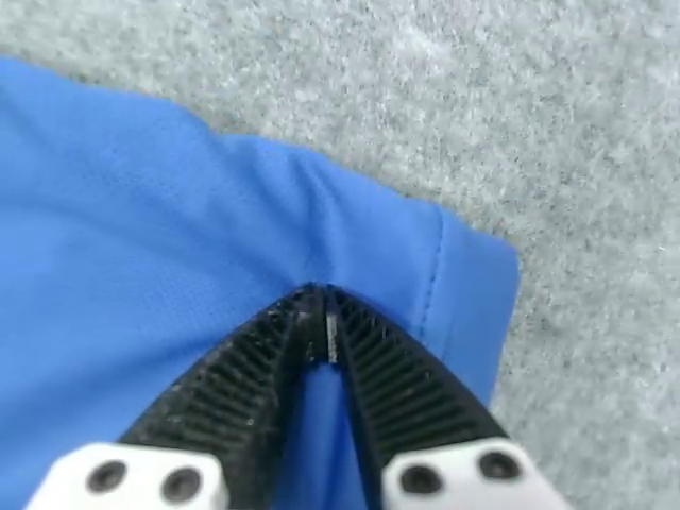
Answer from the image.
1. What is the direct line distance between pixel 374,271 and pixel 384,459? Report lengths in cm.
Approx. 5.4 cm.
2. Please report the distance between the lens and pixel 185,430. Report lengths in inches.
Approx. 3.4 in.
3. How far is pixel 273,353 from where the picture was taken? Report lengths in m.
Approx. 0.107 m.
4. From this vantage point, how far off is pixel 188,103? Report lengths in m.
Approx. 0.126 m.
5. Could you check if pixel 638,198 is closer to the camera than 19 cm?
Yes.
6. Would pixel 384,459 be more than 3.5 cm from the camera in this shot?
Yes.
